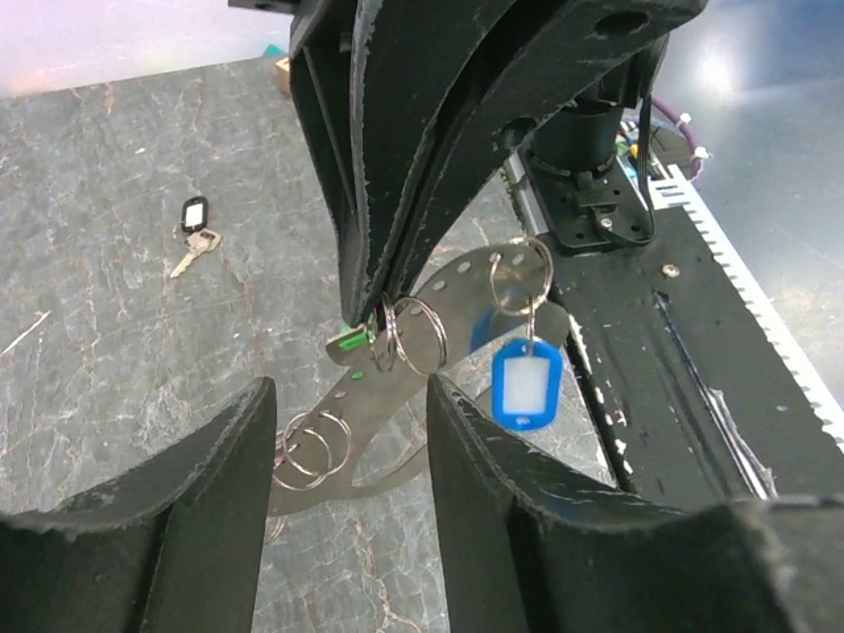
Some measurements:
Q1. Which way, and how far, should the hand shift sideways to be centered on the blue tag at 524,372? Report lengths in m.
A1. From here, 0.055 m to the right.

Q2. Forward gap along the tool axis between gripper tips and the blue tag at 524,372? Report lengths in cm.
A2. 2.1 cm from the fingertips.

